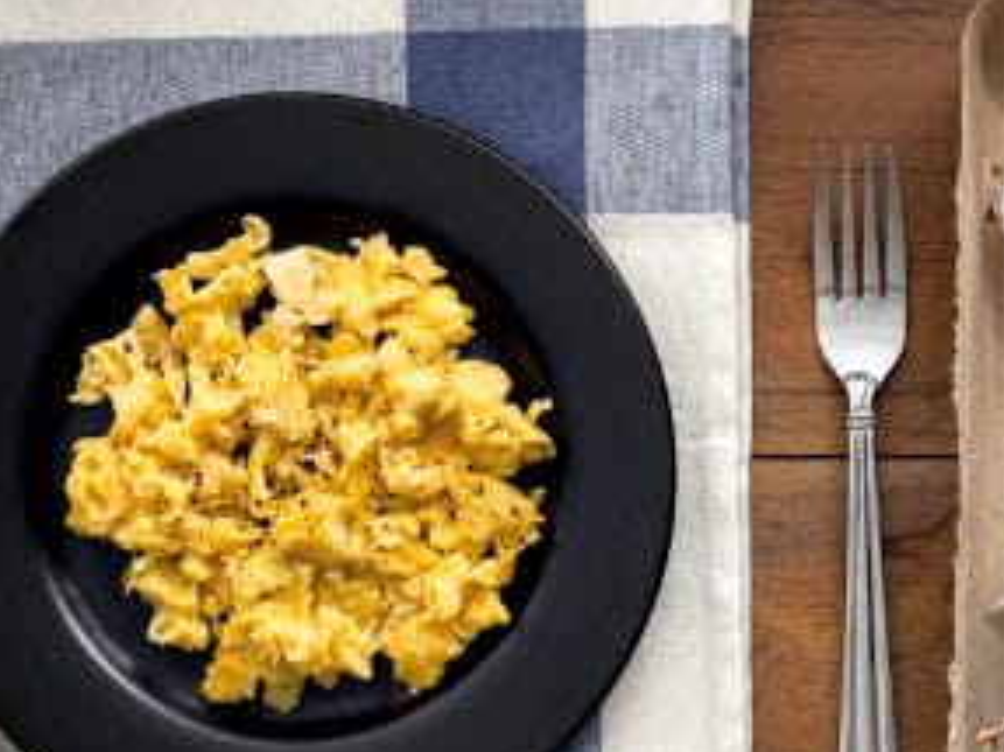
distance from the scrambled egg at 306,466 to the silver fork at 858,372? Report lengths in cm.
About 14.6 cm.

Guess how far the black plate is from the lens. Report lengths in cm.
About 81.9 cm.

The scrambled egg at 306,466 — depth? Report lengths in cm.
About 81.2 cm.

